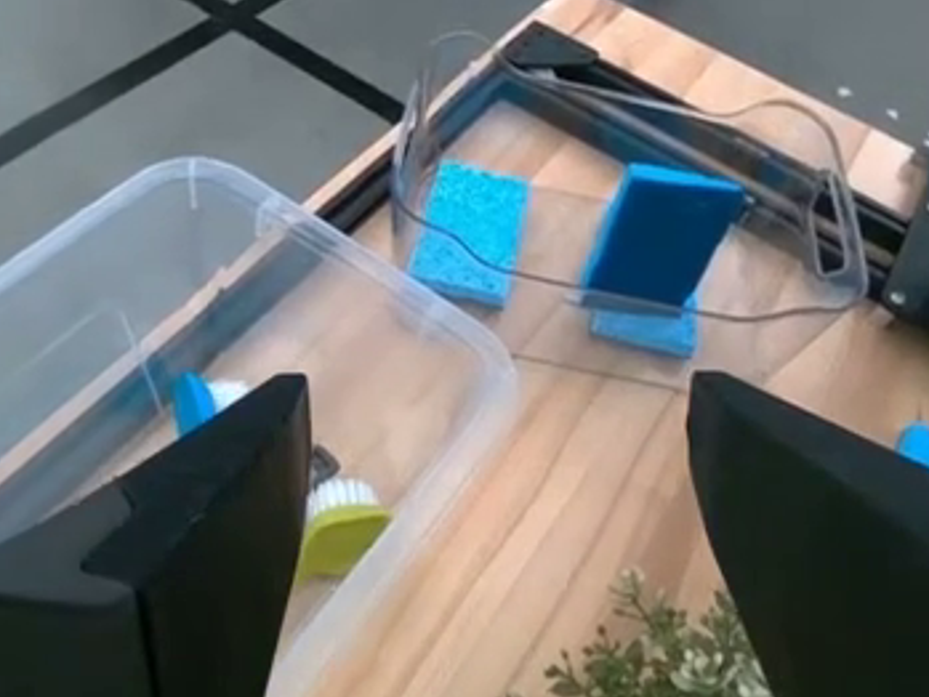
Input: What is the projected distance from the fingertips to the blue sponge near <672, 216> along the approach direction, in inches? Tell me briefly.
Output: 13.6 in more.
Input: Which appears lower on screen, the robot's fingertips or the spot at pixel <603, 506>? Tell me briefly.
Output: In the picture, the spot at pixel <603, 506> appears lower than the robot's fingertips.
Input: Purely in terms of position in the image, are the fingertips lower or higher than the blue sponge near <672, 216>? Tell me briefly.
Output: The fingertips are lower in the image.
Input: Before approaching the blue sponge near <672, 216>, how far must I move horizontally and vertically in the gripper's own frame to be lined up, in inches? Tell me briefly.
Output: It's 4.7 in right and 3.0 in down.
